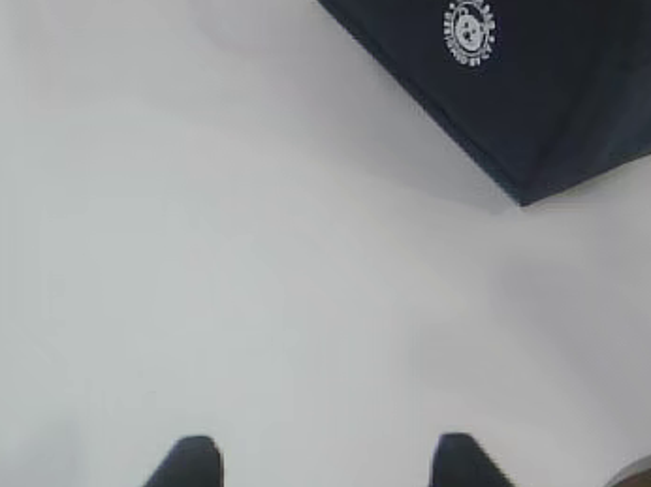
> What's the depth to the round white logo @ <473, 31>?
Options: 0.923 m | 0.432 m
0.432 m
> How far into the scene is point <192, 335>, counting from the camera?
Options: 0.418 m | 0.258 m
0.418 m
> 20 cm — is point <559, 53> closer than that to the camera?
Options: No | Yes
No
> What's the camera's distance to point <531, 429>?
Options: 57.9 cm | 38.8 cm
38.8 cm
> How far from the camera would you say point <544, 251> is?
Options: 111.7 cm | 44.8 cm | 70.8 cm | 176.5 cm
44.8 cm
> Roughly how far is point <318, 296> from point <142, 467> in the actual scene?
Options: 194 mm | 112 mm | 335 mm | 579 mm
112 mm
